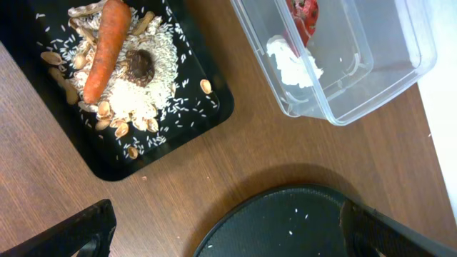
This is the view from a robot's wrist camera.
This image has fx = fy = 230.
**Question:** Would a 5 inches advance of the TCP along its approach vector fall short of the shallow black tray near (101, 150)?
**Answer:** Yes

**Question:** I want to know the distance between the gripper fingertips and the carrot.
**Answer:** ~10.3 inches

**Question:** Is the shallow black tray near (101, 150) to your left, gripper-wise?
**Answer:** Yes

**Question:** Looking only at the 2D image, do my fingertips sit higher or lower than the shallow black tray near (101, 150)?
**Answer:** Lower

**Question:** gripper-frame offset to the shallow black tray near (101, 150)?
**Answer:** 6.4 inches to the left, 3.1 inches down and 7.0 inches forward

